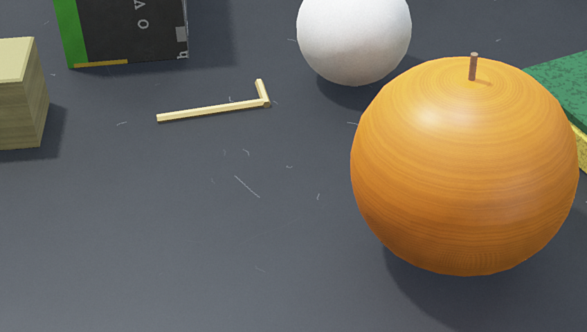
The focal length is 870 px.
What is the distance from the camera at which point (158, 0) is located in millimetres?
446

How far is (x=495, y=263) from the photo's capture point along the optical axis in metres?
0.306

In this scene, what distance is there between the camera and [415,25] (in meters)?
0.489

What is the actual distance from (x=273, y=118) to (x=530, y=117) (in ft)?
0.513

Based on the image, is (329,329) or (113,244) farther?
(113,244)

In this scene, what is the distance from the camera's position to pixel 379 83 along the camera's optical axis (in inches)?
17.50

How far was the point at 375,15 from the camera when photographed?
1.329 feet

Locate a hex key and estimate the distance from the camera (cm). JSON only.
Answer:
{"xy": [219, 108], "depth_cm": 42.6}

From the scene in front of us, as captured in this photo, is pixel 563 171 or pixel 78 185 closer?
pixel 563 171

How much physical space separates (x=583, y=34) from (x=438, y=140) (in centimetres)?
22.3

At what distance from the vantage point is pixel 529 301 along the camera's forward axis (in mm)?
326

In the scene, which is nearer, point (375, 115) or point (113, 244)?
point (375, 115)

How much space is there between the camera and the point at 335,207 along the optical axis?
0.371 metres

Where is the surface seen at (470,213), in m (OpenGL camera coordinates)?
(0.059, -0.016, -0.291)

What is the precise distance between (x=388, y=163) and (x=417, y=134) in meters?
0.014

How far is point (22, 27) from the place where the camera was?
502 mm

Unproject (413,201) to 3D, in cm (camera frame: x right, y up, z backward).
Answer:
(4.1, -1.2, -29.6)

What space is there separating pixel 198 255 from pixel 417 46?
0.188m
